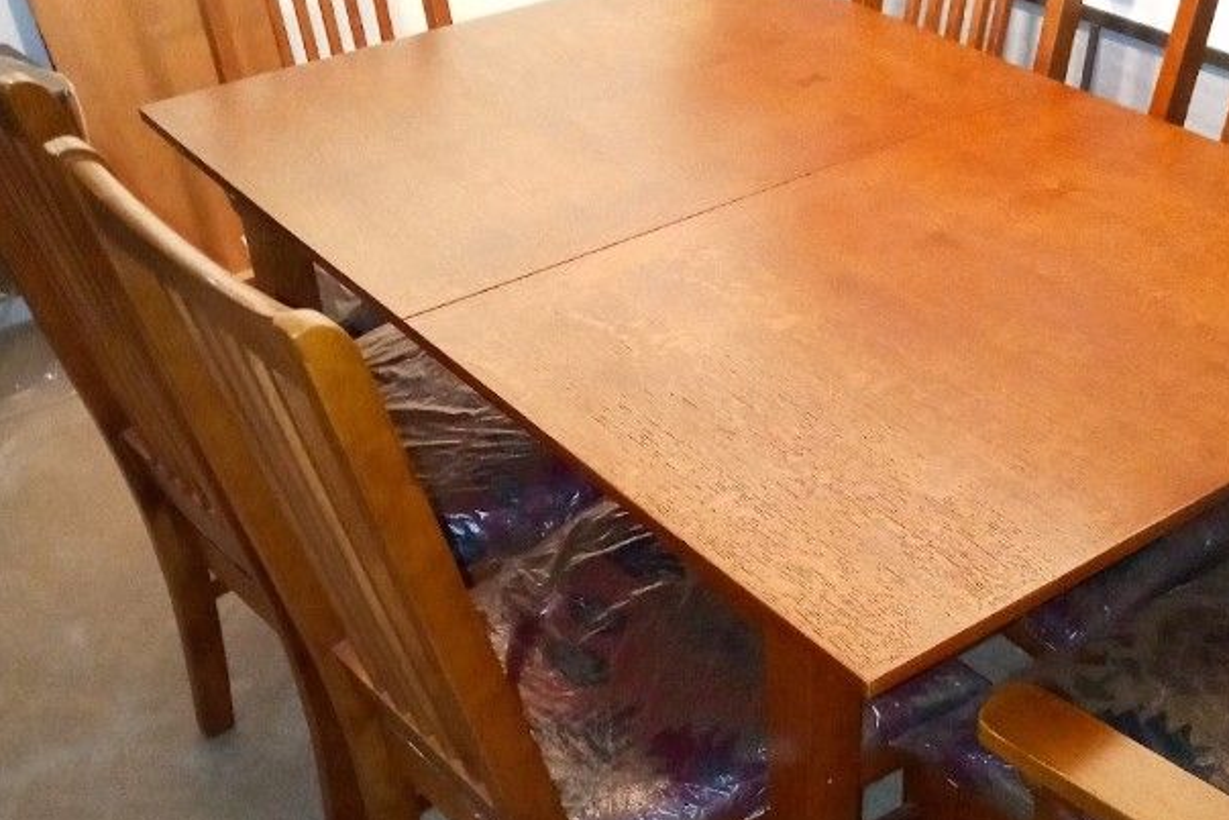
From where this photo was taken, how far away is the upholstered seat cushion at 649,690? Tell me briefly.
2.22 m, roughly.
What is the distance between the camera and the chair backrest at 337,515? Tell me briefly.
1.84 m.
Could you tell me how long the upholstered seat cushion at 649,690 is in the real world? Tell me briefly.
0.47 m, roughly.
